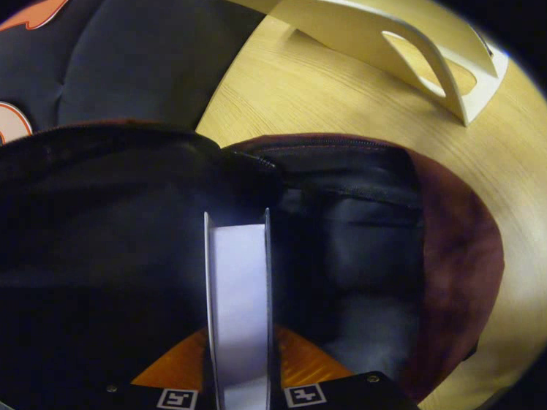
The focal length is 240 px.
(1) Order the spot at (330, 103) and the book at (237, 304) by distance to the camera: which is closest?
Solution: The book at (237, 304).
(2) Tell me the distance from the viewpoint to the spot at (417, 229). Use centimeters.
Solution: 14.6 centimeters.
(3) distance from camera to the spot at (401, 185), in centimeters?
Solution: 14.8 centimeters.
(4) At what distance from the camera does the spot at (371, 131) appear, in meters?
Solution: 0.217 meters.
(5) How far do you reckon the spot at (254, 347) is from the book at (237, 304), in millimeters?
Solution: 32 millimeters.
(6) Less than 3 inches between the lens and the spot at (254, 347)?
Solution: No.
